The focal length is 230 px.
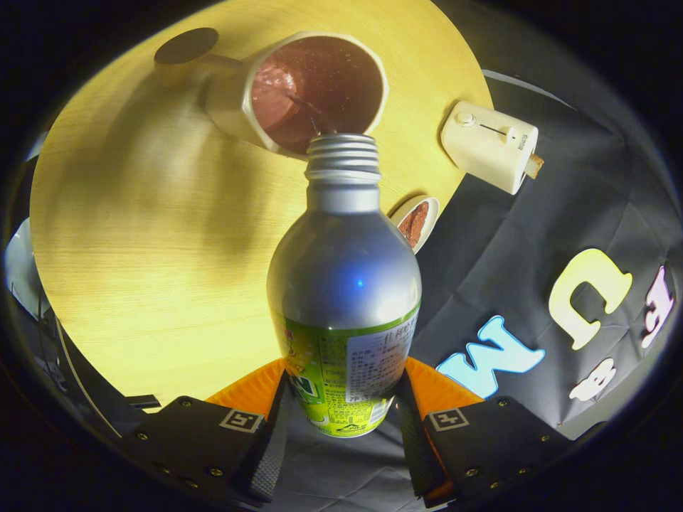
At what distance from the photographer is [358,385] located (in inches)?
3.47

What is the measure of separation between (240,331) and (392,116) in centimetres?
46.4

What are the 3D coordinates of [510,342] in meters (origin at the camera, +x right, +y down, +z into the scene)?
(0.558, 0.320, 0.568)

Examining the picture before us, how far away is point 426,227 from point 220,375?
622mm

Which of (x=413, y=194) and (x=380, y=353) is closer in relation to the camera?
(x=380, y=353)

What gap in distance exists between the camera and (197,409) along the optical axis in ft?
0.201

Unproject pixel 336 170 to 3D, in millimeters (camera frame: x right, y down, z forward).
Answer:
(-2, -34, 76)

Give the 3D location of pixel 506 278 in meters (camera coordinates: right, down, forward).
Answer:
(0.515, 0.074, 0.592)

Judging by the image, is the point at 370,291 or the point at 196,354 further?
the point at 196,354

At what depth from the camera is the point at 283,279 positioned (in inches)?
3.16

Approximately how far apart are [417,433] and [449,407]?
21 mm

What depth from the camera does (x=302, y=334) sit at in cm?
7.9

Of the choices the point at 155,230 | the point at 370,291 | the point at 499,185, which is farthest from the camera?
the point at 499,185

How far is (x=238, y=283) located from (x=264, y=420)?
0.257 m

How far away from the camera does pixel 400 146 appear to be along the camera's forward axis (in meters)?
0.332

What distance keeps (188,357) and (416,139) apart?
58.4 centimetres

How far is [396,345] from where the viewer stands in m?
0.086

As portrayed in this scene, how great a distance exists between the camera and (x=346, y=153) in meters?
0.076

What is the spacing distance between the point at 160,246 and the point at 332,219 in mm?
219

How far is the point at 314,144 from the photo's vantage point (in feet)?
0.260

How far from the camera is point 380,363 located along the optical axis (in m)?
0.085

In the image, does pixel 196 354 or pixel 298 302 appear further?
pixel 196 354

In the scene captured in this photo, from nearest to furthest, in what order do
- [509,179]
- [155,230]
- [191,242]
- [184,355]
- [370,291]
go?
[370,291]
[155,230]
[191,242]
[184,355]
[509,179]
